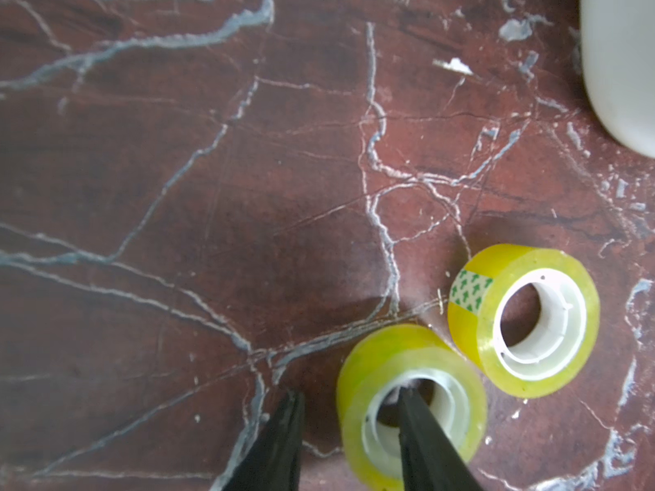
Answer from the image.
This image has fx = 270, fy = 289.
measured depth of the table at [171, 170] = 88 mm
point [433, 134] camera range = 95 mm
camera-to-point [545, 193] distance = 101 mm
point [289, 376] distance to camera = 98 mm
the table at [171, 170] / point [405, 237] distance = 78 mm
point [545, 193] to point [606, 185] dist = 29 mm
point [195, 185] observed depth = 89 mm
straight-line distance point [195, 185] to point [433, 134] = 81 mm
